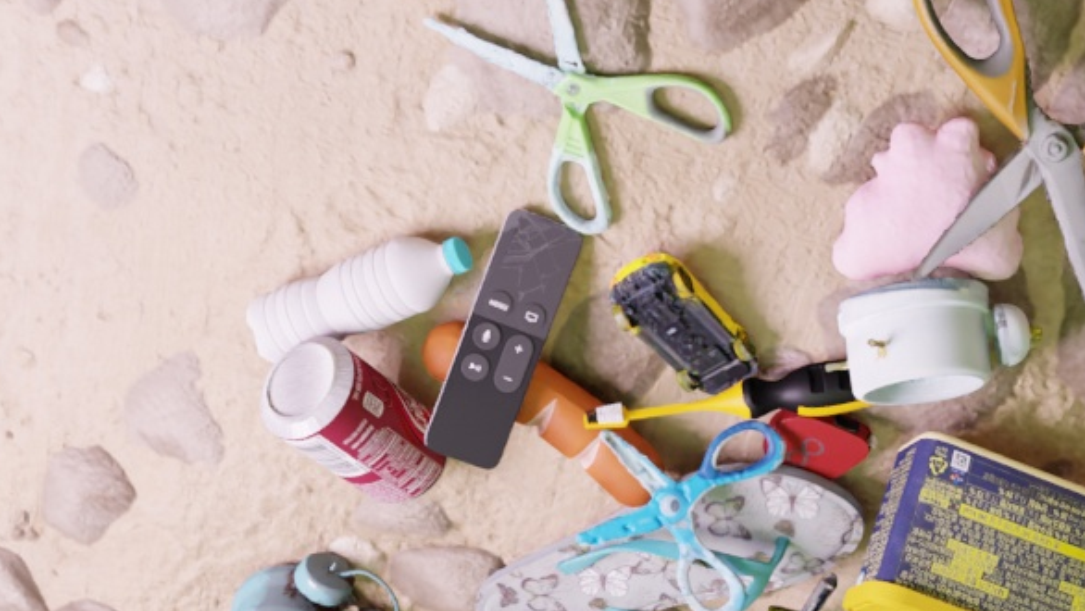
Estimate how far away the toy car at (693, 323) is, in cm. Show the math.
Edge pixels: (625, 264), (737, 384)
Real size ~ 9.3 cm
Size in pixels = sqrt((737 - 625)**2 + (384 - 264)**2) = 164 px
Focal length ~ 1700 px
Distance from the camera = focal length * real size / size in pixels = 1700 * 9.3 / 164 = 96.4 cm
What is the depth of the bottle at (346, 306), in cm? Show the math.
Edge pixels: (253, 338), (471, 250)
Real size ~ 13.4 cm
Size in pixels = sqrt((471 - 253)**2 + (338 - 250)**2) = 235 px
Distance from the camera = focal length * real size / size in pixels = 1700 * 13.4 / 235 = 96.9 cm
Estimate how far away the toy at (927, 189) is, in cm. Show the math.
Edge pixels: (832, 248), (1022, 246)
Real size ~ 10.1 cm
Size in pixels = sqrt((1022 - 832)**2 + (248 - 246)**2) = 190 px
Distance from the camera = focal length * real size / size in pixels = 1700 * 10.1 / 190 = 90.4 cm
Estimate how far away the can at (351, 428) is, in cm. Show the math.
Edge pixels: (275, 363), (435, 484)
Real size ~ 11.6 cm
Size in pixels = sqrt((435 - 275)**2 + (484 - 363)**2) = 201 px
Distance from the camera = focal length * real size / size in pixels = 1700 * 11.6 / 201 = 98.1 cm
